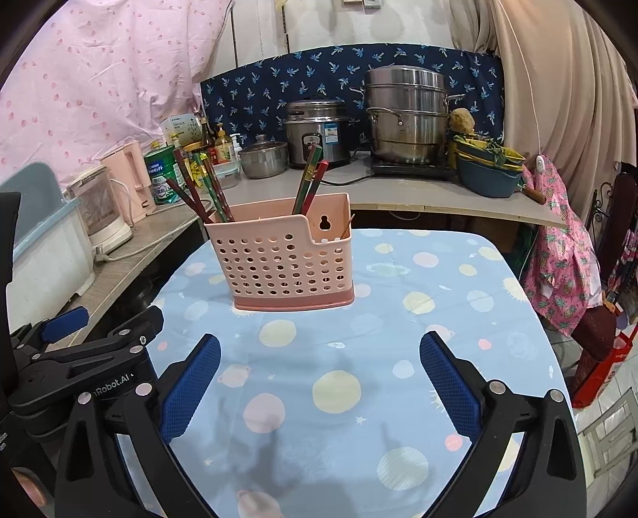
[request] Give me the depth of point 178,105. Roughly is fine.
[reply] 84 cm
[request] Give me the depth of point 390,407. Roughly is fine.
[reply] 22 cm
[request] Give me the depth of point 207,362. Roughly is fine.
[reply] 9 cm
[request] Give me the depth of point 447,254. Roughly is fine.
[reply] 43 cm
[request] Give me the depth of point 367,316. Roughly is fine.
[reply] 33 cm
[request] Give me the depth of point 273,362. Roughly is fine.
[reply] 29 cm
